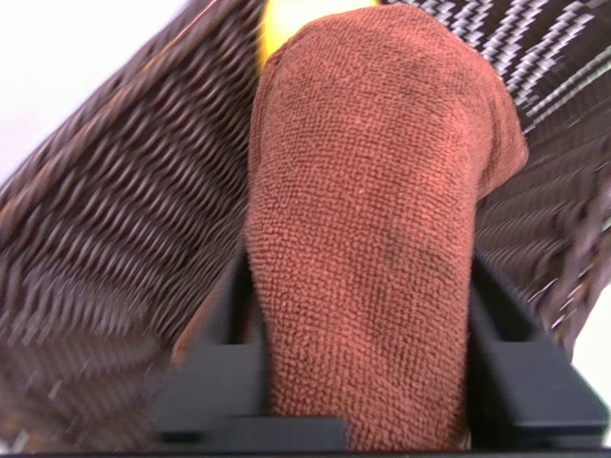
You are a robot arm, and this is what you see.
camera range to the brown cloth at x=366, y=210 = 3 inches
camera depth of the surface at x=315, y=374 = 3 inches
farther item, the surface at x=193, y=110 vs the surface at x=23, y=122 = The surface at x=23, y=122
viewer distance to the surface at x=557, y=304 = 5 inches
